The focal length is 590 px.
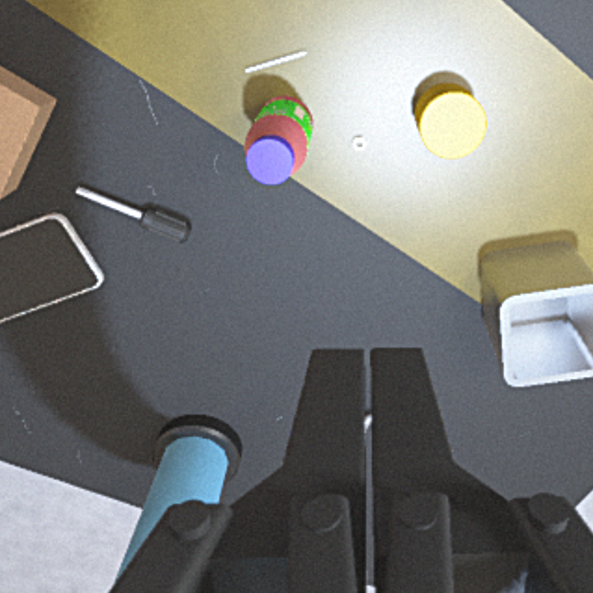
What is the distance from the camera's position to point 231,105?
18.72 inches

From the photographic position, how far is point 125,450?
672 mm

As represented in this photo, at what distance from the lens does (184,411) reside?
2.097 ft

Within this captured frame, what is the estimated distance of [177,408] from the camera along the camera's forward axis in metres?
0.637

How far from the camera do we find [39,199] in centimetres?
53.3

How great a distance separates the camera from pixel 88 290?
57.5cm

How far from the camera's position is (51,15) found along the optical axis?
1.496ft

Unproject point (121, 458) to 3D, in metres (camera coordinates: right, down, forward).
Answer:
(-0.183, 0.171, 0.678)

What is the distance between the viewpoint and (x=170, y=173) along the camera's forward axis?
0.510 meters

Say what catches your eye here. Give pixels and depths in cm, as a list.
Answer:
- bottle (279, 140): 38.2 cm
- screwdriver (149, 218): 51.2 cm
- cylinder (450, 121): 42.4 cm
- bin (545, 326): 54.1 cm
